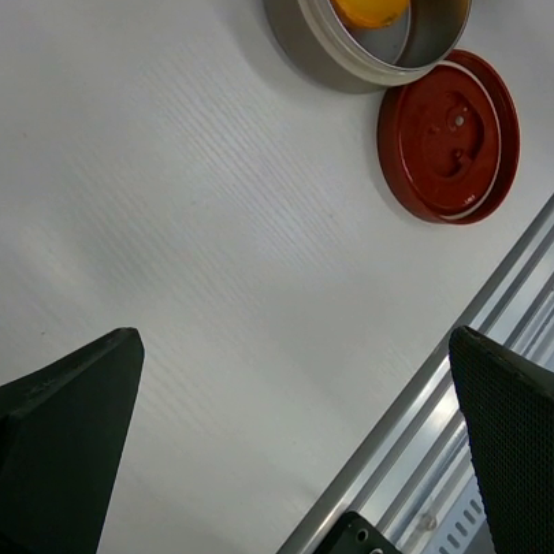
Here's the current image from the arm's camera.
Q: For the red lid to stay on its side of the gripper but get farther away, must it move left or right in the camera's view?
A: right
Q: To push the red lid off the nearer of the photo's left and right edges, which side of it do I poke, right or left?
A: left
